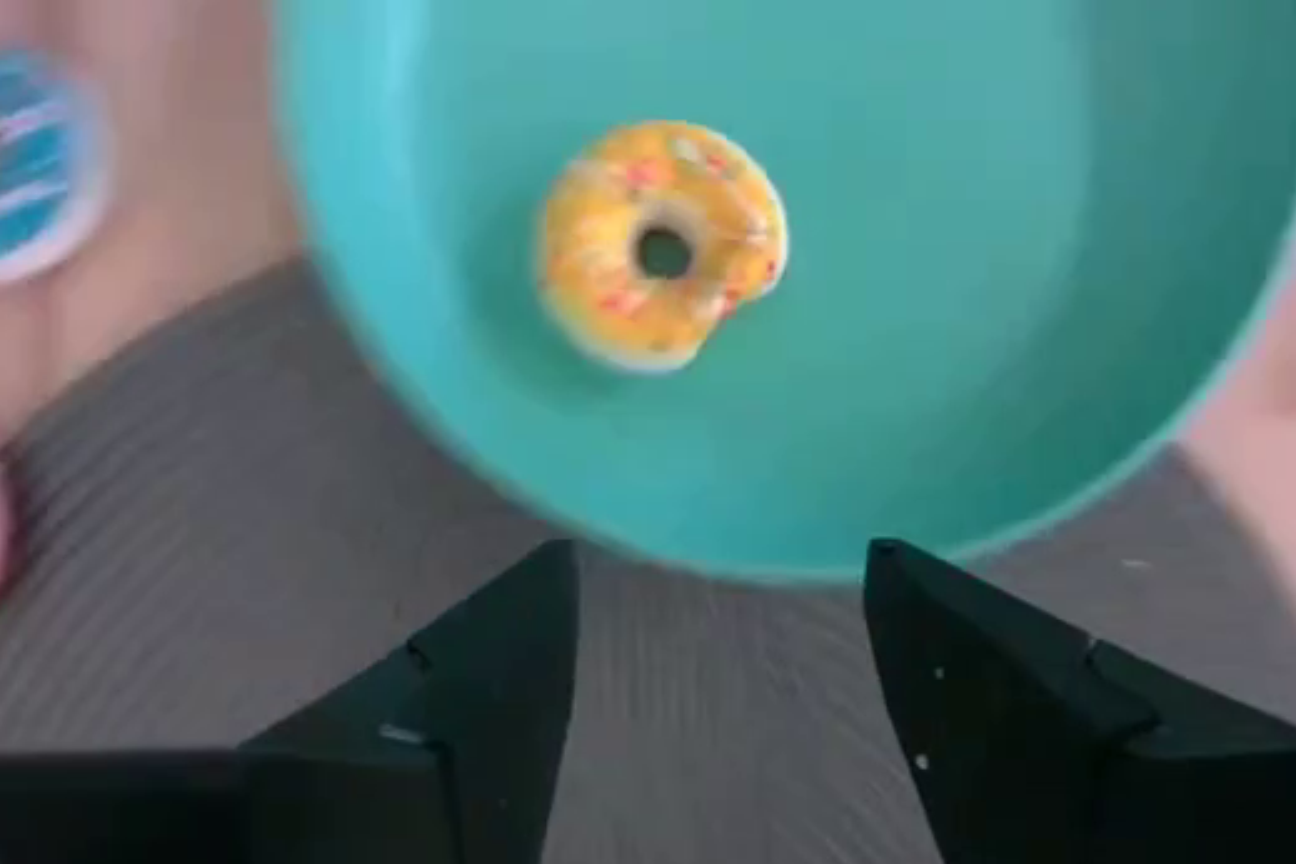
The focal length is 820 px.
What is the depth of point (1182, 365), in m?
0.157
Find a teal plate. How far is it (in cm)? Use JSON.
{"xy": [1067, 300], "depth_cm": 17.3}
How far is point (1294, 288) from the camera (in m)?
0.184
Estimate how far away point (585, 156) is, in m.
0.153
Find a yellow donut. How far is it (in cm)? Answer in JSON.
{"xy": [660, 245], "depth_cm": 15.6}
